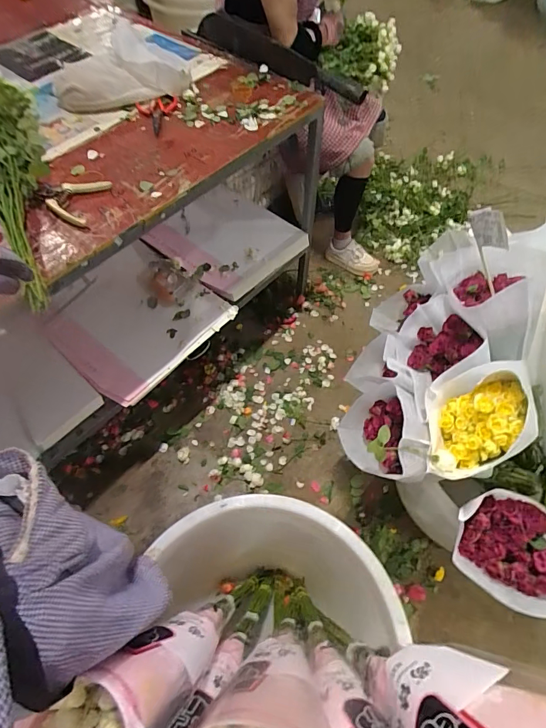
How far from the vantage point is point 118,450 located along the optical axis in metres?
1.404

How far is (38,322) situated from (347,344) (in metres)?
1.062

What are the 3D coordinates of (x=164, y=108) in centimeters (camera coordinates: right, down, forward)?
(-26.9, -63.5, 102.1)

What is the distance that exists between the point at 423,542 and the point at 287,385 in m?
0.672

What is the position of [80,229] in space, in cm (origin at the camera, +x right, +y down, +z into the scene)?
(-38.0, -26.6, 81.0)

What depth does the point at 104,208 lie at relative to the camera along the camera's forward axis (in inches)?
33.18

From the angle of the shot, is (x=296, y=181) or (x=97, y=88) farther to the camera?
(x=296, y=181)

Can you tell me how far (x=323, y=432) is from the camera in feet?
4.683

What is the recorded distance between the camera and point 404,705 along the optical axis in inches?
23.58

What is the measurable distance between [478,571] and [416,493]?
14.75 inches

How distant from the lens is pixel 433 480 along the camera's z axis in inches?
33.92

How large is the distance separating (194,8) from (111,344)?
43.35 inches

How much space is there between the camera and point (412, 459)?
75.3 cm

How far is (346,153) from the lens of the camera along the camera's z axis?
135.6 centimetres

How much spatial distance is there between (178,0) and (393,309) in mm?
1284

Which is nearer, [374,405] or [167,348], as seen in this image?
[374,405]

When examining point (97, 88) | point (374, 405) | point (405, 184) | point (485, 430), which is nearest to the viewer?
point (485, 430)

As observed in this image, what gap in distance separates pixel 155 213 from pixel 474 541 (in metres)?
0.870

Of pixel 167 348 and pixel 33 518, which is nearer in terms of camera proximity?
pixel 33 518

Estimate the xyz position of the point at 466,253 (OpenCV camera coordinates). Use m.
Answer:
(0.420, -0.240, 0.892)

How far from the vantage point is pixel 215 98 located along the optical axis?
1035mm

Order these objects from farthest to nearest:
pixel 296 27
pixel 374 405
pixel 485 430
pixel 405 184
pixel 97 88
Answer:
pixel 405 184 > pixel 296 27 > pixel 97 88 > pixel 374 405 > pixel 485 430

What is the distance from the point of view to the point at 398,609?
0.793 meters
